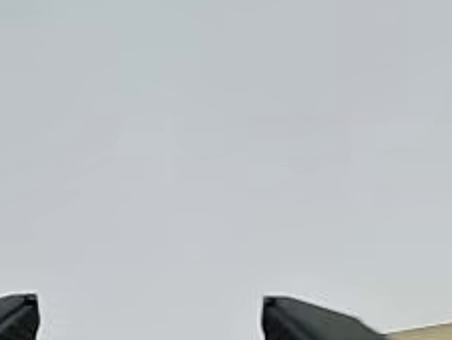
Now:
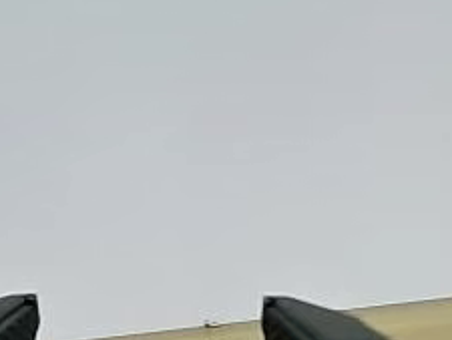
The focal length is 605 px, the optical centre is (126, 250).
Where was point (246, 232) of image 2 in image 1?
[261, 266]
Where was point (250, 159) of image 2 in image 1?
[261, 196]
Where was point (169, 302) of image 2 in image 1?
[189, 338]
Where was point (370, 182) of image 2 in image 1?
[379, 212]
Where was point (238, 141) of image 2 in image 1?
[249, 179]
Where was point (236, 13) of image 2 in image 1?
[241, 58]
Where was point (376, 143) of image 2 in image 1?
[383, 176]
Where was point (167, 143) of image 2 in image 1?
[181, 184]
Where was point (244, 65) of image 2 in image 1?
[251, 107]
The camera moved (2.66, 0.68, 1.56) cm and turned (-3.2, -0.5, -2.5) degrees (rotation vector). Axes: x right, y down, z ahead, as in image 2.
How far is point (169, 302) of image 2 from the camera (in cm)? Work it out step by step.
Same point in image 1: (189, 338)
Lens distortion: small
With the camera's turn undone = (189, 338) rotated by (3.2, 0.5, 2.5) degrees = (191, 307)
Parallax in x = 191 - 169 = 22 px
Pixels from centre = 191 - 126 = 65 px
Depth = (focal length * move right - pixels from centre * move ahead) / parallax = (605 * 2.66 - 65 * 1.56) / 22 = (1609.3 - 101.4) / 22 = 1507.9 / 22 = 68.5 cm
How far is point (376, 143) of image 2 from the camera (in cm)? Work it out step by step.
Same point in image 1: (383, 176)
Lens distortion: small
With the camera's turn undone = (383, 176) rotated by (3.2, 0.5, 2.5) degrees = (395, 153)
Parallax in x = 395 - 376 = 19 px
Pixels from centre = 395 - 126 = 269 px
Depth = (focal length * move right - pixels from centre * move ahead) / parallax = (605 * 2.66 - 269 * 1.56) / 19 = (1609.3 - 419.64) / 19 = 1189.66 / 19 = 62.6 cm
